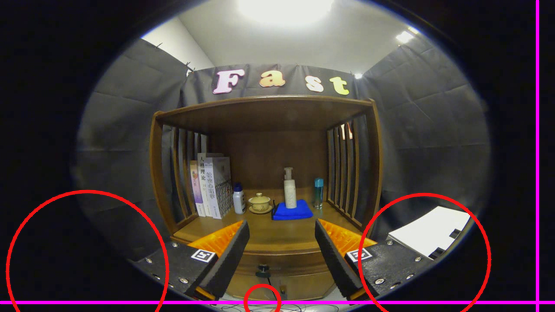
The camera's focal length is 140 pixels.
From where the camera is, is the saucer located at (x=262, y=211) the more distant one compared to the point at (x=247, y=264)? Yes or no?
Yes.
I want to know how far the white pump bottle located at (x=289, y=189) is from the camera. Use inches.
20.4 inches.
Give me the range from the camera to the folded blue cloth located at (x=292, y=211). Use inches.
18.3 inches.
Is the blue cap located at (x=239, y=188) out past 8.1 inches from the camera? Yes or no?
Yes.
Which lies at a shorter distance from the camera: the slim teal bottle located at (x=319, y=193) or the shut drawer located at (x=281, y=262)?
The shut drawer.
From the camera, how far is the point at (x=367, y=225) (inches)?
10.7 inches.
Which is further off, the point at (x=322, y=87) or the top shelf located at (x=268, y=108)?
The point at (x=322, y=87).
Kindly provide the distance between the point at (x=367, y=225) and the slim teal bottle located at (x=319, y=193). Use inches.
10.3 inches.
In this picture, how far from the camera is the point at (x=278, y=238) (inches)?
12.8 inches.
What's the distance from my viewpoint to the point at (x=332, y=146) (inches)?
22.3 inches.
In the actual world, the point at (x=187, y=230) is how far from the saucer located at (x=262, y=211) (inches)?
11.1 inches.
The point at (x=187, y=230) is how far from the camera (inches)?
12.4 inches.
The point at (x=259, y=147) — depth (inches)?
23.4 inches.
